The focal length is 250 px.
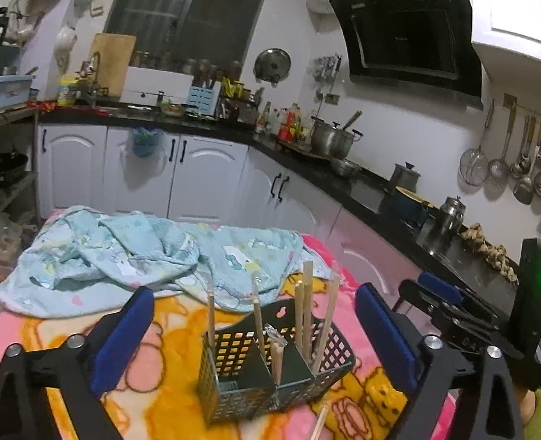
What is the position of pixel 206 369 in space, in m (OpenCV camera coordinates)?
(-0.066, 0.162, 0.232)

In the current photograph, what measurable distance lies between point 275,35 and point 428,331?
2128 millimetres

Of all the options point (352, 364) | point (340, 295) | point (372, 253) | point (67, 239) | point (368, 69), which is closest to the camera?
point (352, 364)

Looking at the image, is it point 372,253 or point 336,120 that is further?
point 336,120

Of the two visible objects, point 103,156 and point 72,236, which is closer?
point 72,236

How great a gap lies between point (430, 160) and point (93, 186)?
1.77 m

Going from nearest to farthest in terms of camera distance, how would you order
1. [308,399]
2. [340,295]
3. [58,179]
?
[308,399] → [340,295] → [58,179]

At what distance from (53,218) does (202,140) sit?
985mm

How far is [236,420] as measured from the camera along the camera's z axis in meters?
0.25

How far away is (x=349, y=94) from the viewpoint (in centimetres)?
151.2

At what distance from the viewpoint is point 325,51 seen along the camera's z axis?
1.68m

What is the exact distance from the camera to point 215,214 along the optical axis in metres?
1.59

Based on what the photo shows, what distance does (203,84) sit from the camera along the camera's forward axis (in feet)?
5.39

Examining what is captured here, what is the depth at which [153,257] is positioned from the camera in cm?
42.4

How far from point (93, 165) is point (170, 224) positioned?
979 mm

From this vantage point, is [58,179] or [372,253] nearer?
[372,253]

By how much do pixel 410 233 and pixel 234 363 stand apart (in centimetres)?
56.2

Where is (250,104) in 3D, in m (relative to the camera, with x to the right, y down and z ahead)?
(-0.139, -0.859, 1.749)

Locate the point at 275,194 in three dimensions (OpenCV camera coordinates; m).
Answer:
(0.024, -0.122, 1.204)

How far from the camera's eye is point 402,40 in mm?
903

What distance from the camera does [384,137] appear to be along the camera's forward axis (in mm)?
1282

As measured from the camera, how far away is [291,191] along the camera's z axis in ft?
3.59

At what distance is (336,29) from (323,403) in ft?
7.37
